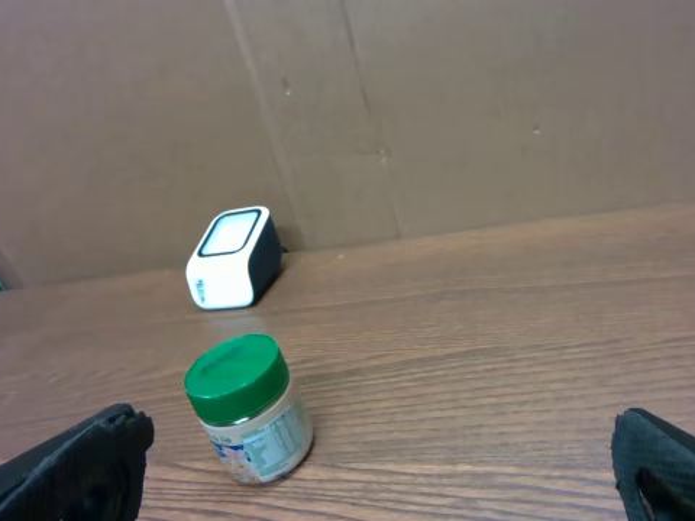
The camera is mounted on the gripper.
- the jar at (241, 390) major axis length (cm): 10.2
- the jar at (241, 390) span across (cm): 6.1
- depth at the jar at (241, 390) (cm): 29.1
